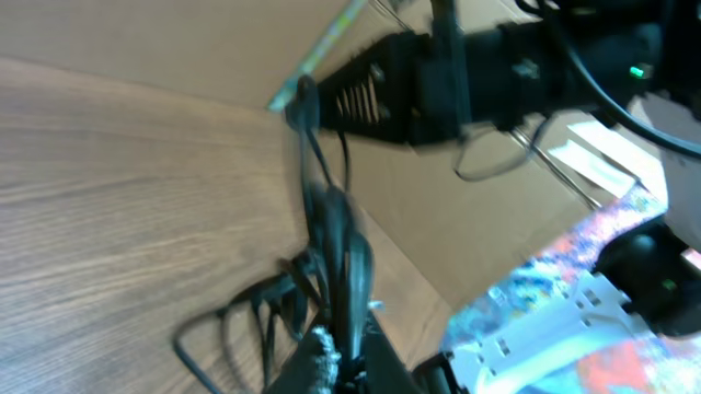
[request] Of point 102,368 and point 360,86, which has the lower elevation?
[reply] point 102,368
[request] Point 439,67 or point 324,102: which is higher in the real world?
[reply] point 439,67
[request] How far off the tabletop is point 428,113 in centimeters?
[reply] 37.0 cm
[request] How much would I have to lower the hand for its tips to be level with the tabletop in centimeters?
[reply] 32.3 cm
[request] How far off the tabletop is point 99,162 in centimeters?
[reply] 0.0 cm
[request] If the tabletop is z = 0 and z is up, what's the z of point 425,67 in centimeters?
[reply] 38.5 cm
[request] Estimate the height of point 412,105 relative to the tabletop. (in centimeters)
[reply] 36.6 cm
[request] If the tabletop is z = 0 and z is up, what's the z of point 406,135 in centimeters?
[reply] 35.2 cm
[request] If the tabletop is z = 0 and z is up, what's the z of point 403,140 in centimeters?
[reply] 34.9 cm
